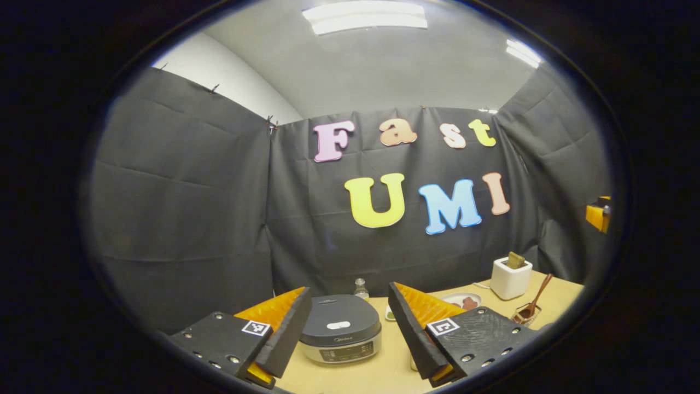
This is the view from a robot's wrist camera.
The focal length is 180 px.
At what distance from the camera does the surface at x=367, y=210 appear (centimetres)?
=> About 98 centimetres
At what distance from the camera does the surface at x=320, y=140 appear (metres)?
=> About 1.20 metres
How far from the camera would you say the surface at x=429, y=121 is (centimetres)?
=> About 112 centimetres
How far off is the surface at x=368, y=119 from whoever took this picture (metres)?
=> About 1.21 metres
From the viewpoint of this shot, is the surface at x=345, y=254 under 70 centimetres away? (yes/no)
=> No
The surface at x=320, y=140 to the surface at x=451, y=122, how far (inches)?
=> About 41 inches
